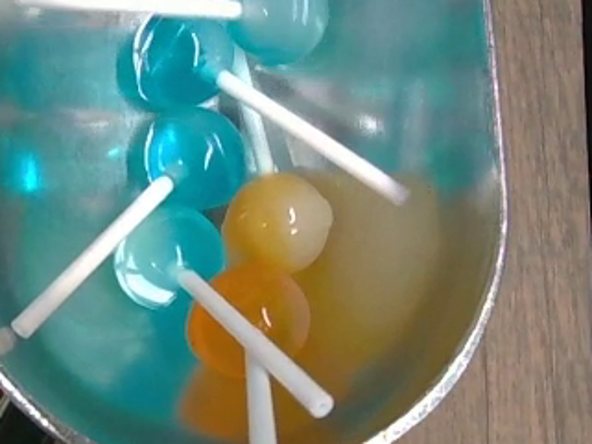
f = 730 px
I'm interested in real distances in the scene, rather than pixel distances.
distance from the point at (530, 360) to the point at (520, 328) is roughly 0.012 metres
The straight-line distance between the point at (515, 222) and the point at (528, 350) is 0.048 metres.
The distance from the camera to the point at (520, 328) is 0.274 metres.
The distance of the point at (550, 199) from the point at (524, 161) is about 0.017 metres.
